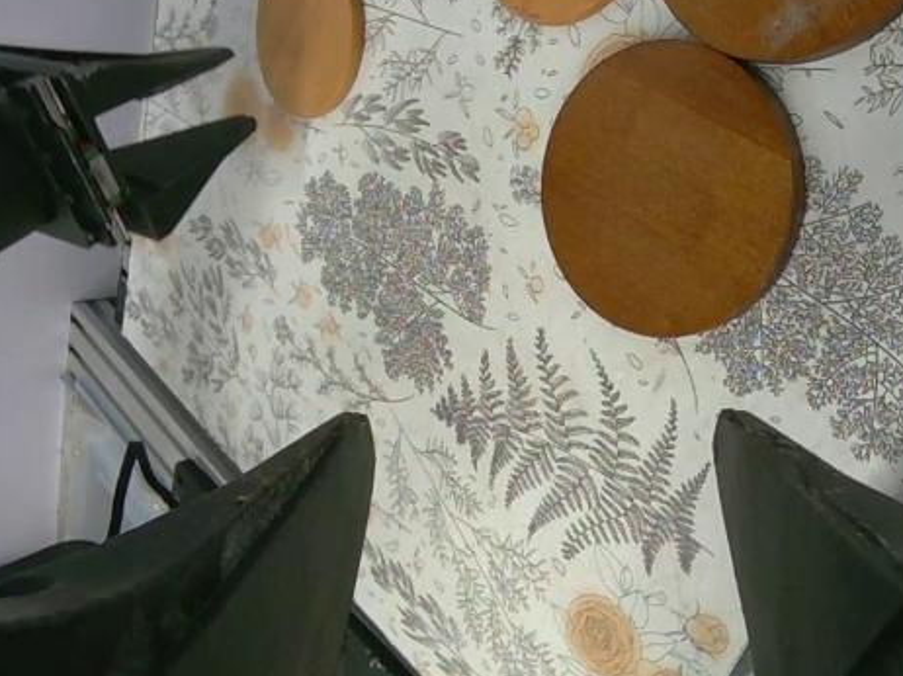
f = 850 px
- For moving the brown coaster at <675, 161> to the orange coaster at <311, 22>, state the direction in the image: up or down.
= up
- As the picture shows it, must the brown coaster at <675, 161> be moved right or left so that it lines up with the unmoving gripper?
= left
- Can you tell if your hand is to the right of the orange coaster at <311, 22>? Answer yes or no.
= yes
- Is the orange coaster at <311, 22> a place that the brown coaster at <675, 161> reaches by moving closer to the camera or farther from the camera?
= farther
